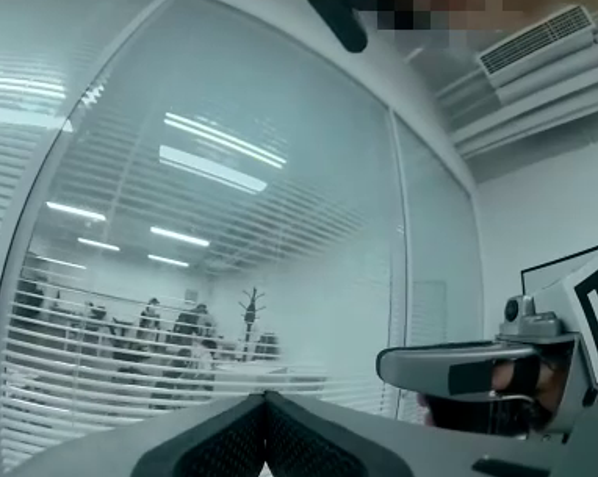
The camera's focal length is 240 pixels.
pixel column 132, row 296 or pixel column 226, row 312 nearer to camera
=> pixel column 132, row 296
From the camera, how far is pixel column 401, row 211 in cm?
=> 93.5 cm
Hey, which is nearer the camera, pixel column 60, row 372 or pixel column 108, row 204?
=> pixel column 60, row 372
What's the distance to pixel column 387, row 368 from the camera position in cm?
=> 19.0 cm
